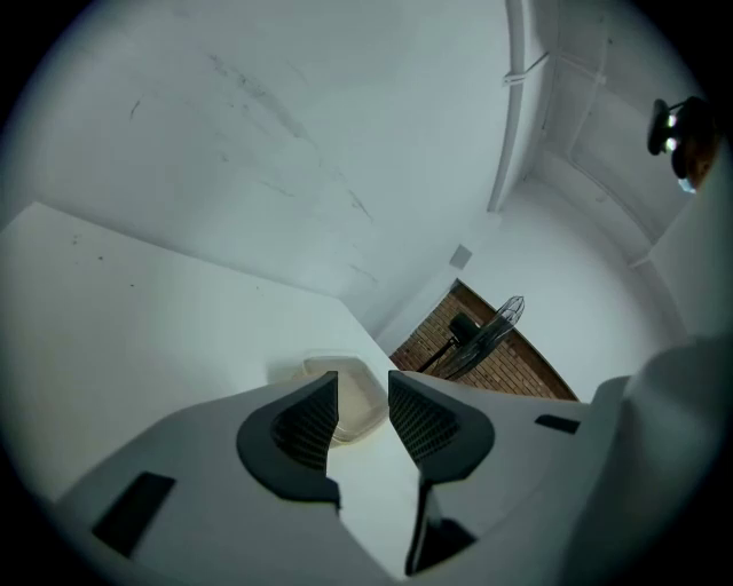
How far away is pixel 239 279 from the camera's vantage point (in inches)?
11.43

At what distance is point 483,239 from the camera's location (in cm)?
151.4

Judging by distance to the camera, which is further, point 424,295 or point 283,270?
point 424,295

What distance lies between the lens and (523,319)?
1.301 meters

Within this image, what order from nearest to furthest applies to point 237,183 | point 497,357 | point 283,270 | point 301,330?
point 237,183
point 301,330
point 283,270
point 497,357

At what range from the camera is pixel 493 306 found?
1437 mm

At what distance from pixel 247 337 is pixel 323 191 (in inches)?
12.30

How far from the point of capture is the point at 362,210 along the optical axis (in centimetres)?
44.4

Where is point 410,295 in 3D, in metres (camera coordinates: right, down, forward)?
(0.373, 0.033, 1.473)

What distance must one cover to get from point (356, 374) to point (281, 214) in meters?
0.331

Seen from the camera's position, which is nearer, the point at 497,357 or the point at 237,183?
the point at 237,183

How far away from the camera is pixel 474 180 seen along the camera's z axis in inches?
31.87

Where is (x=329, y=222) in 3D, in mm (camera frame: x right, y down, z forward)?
(-94, -170, 399)

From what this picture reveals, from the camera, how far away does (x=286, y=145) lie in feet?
0.726

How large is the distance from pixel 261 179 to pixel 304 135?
10.5 centimetres

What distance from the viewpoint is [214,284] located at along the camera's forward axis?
0.748 ft

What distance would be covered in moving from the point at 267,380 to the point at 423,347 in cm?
178.0

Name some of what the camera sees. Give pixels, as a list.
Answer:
- box (356, 400)
